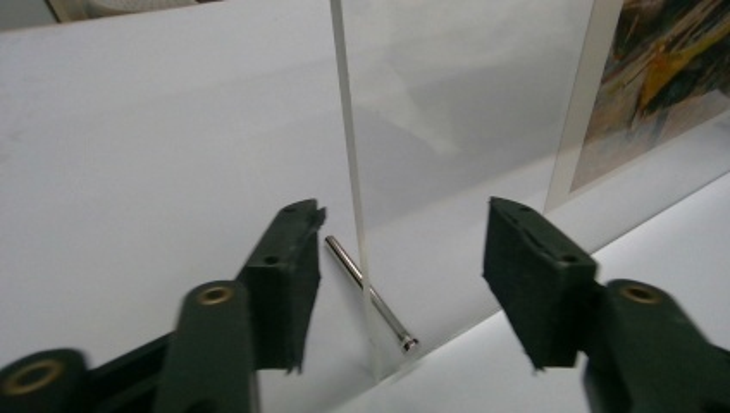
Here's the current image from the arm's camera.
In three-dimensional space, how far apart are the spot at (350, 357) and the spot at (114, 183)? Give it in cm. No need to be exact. Just about 17 cm.
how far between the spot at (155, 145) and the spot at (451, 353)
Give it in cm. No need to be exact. Roughly 21 cm in a straight line.
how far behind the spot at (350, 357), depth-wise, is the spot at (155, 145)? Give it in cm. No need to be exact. Around 8 cm, I think.
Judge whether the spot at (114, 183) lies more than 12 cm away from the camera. Yep.
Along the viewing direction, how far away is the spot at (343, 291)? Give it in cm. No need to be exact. Maybe 17 cm.
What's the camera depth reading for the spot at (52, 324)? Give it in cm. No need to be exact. The spot at (52, 324) sits about 16 cm away.
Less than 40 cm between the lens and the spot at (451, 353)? Yep.
